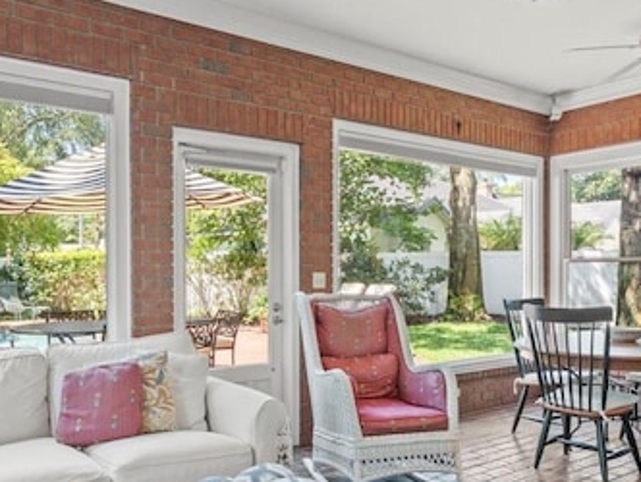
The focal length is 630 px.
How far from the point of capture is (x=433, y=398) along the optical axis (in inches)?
139

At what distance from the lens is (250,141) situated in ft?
13.7

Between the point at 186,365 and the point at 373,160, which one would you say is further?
the point at 373,160

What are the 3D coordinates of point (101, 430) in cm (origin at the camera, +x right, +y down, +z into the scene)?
(-97, 84, 266)

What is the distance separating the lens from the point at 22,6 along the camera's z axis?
3.21 metres

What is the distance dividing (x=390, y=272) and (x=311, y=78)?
1692 mm

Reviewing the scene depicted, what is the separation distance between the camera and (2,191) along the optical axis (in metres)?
3.25

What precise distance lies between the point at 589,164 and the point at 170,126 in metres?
4.05

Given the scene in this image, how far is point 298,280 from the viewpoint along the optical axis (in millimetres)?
4376

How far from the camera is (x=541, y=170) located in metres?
6.24

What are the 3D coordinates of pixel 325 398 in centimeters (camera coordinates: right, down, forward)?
(2, 88, 349)

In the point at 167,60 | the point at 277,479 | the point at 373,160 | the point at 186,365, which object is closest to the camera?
the point at 277,479

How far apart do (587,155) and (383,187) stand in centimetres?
213

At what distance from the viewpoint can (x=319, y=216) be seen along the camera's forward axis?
4.52 m

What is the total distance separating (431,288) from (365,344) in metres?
1.82

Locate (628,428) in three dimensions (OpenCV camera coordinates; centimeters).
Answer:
(180, 112, 389)

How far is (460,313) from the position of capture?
5.70 metres

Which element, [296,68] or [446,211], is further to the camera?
[446,211]

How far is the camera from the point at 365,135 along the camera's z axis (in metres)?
4.87

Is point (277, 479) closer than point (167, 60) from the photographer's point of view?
Yes

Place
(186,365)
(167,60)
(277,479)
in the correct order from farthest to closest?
(167,60) → (186,365) → (277,479)

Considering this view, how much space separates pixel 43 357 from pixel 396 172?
3.26 meters

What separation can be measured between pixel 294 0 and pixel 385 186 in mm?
1742
